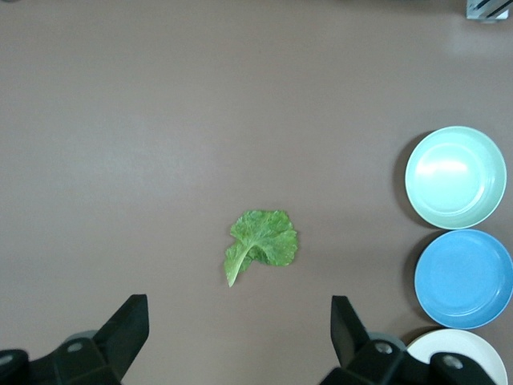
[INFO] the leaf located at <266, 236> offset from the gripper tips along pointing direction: 43.6 centimeters
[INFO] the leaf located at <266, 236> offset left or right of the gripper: right 2.4 centimeters
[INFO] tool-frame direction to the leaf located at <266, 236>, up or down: down
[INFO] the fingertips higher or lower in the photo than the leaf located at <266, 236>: lower
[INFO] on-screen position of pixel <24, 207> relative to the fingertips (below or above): above
